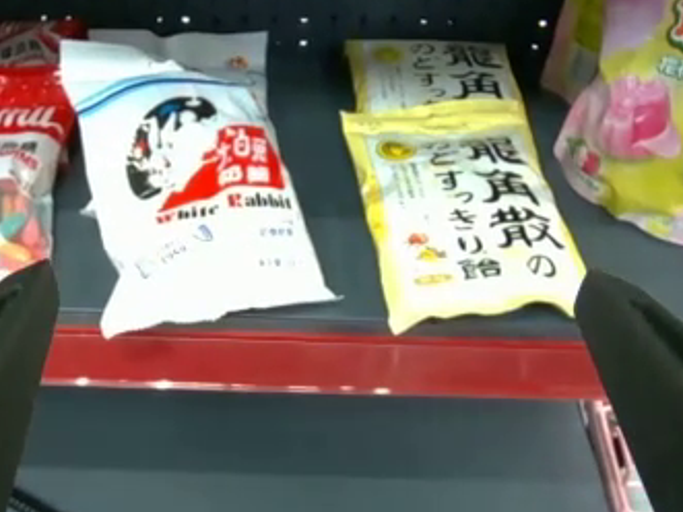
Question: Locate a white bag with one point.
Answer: [190, 176]

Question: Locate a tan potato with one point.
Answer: Can't see any tan potato.

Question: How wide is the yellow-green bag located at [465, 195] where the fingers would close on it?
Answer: ~105 millimeters.

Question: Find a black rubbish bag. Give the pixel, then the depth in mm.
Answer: Black rubbish bag not found.

